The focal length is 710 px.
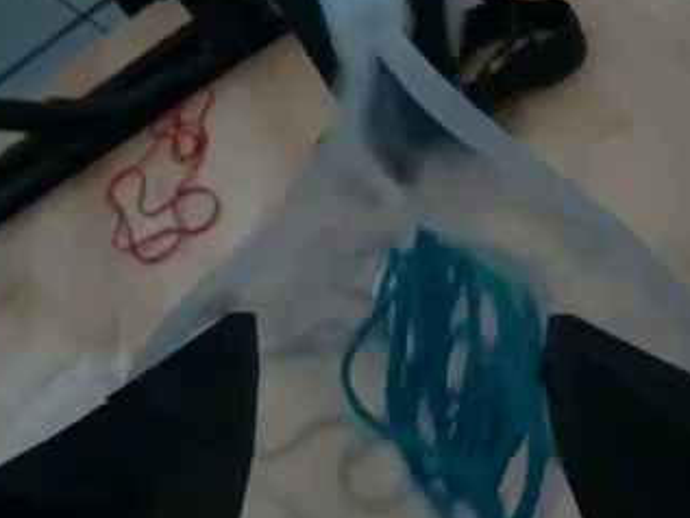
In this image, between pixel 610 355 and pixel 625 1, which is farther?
pixel 625 1

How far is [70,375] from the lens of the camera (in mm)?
483

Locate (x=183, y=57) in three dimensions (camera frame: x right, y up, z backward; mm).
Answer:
(-140, 174, -598)

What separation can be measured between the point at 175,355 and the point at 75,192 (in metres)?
0.556

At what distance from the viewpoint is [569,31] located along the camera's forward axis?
1.305ft

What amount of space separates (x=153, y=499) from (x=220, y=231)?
1.400 feet

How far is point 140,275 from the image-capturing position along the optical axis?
0.499m

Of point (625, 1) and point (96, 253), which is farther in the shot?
point (96, 253)

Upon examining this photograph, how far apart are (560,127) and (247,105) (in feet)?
0.822

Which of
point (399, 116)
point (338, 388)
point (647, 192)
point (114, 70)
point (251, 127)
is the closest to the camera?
point (399, 116)

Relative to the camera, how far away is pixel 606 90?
388 millimetres

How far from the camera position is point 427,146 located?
8.8cm

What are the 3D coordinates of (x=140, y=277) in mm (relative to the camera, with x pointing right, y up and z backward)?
(-146, -13, -499)

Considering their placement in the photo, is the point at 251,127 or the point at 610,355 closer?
the point at 610,355

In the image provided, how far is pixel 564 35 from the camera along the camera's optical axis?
397mm

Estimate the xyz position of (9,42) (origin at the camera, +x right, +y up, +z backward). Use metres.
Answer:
(-1.340, 0.864, -2.723)

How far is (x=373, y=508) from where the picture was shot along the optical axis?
33.5 centimetres

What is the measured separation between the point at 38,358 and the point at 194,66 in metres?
0.261

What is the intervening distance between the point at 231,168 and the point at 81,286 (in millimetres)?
146

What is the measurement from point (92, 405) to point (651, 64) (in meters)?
0.395

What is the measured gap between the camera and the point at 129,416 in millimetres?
72

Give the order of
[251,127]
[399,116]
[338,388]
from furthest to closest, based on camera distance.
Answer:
[251,127] → [338,388] → [399,116]

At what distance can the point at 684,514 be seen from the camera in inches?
2.73
